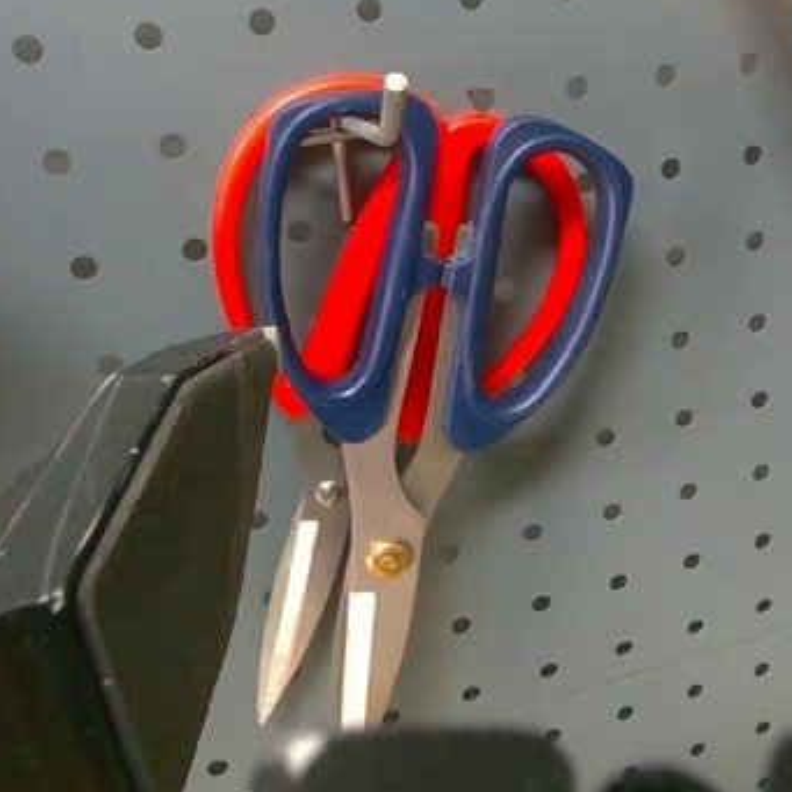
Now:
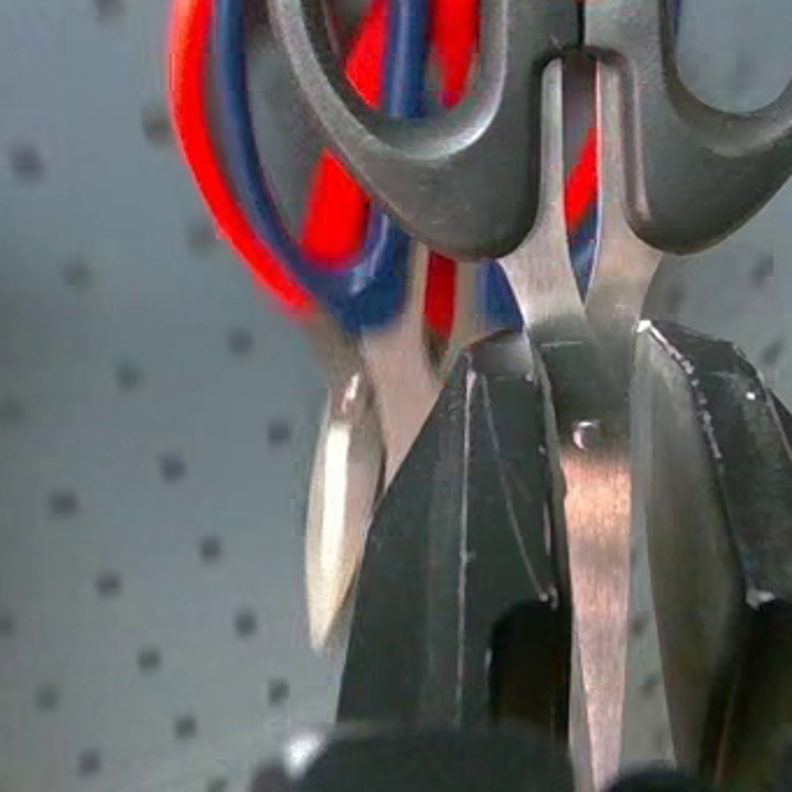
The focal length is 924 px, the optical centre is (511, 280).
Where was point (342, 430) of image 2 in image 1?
[312, 522]
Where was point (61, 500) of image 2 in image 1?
hidden
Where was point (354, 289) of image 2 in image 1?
[339, 403]
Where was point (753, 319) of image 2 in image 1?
[673, 459]
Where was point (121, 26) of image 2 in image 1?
[182, 169]
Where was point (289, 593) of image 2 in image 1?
[241, 672]
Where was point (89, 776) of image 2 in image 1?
out of view
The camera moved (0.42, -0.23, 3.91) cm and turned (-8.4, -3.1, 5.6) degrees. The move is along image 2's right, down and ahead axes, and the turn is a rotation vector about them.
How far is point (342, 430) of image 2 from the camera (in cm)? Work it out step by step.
Match in image 1: (312, 522)
Lens distortion: small
Corrected for the turn = (312, 522) rotated by (8.4, 3.1, -5.6) degrees = (386, 395)
Parallax in x = 386 - 342 = 44 px
Pixels from centre = 386 - 511 = -125 px
Depth = (focal length × move right - pixels from centre × move ahead) / parallax = (924 × 0.42 - (-125) × 3.91) / 44 = (388.08 - (-488.75)) / 44 = 876.83 / 44 = 19.9 cm
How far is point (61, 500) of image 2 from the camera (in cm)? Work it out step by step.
Match in image 1: hidden, so can't triangulate
Depth ≈ 20.0 cm
